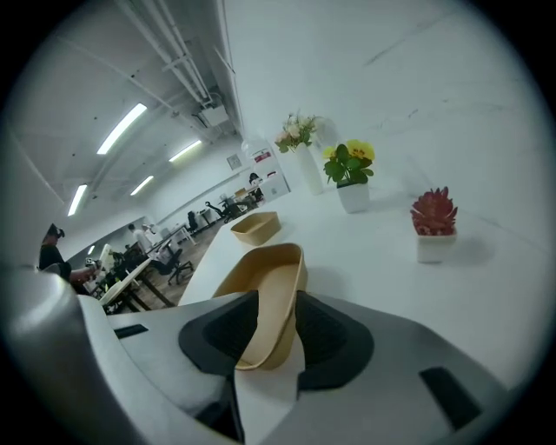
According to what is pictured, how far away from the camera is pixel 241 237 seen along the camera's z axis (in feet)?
1.219

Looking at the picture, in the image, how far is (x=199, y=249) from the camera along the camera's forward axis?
3.227 metres

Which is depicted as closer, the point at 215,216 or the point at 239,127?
the point at 239,127

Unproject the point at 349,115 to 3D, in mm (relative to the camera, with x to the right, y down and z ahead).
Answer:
(196, -301, 268)

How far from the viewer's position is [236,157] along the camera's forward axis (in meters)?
4.846

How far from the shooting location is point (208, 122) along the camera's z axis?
8.541ft

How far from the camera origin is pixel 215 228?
4666 mm

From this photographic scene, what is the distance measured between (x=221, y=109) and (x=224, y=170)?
273.1 centimetres

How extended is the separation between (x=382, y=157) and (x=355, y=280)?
1.004 feet

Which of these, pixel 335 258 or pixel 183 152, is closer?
pixel 335 258

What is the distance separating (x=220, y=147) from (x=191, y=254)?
4135 millimetres

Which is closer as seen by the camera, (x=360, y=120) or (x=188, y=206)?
(x=360, y=120)

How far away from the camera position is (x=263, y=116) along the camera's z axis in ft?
3.061

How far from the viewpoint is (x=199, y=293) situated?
258 millimetres

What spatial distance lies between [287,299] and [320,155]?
0.565m

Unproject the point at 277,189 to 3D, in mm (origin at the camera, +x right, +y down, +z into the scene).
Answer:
(-4, -388, 1404)

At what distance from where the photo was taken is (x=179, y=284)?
196.7 cm

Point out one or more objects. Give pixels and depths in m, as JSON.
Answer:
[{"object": "tan container", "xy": [260, 273], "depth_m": 0.239}]
